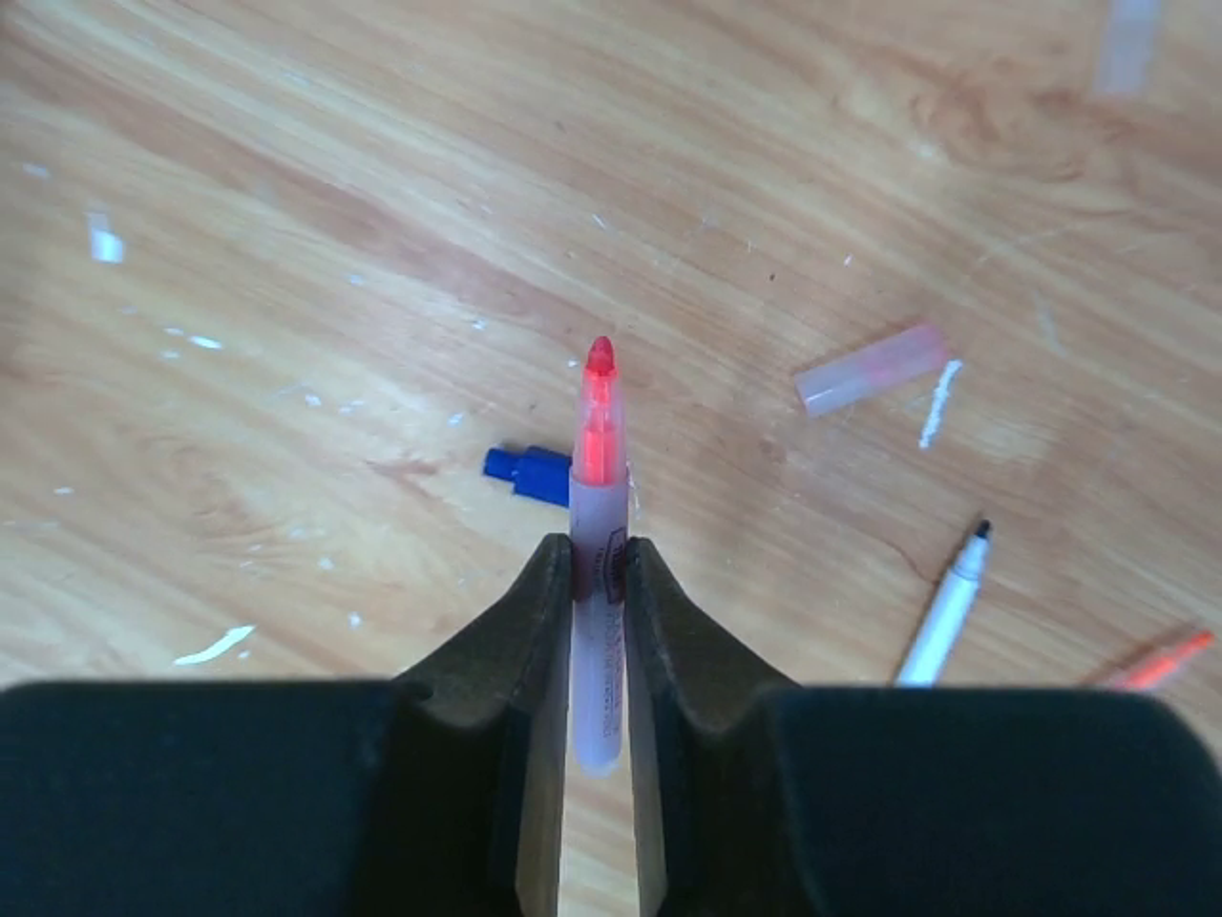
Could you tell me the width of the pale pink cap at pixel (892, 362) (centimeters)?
Roughly 1.2 centimeters.
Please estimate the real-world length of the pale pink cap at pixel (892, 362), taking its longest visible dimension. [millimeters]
Roughly 40 millimeters.
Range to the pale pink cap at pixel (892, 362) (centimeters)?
Roughly 19.8 centimeters.
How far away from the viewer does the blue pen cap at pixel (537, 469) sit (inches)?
Roughly 8.5 inches.
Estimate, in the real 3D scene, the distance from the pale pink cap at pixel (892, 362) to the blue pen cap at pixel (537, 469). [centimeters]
Roughly 10.2 centimeters.
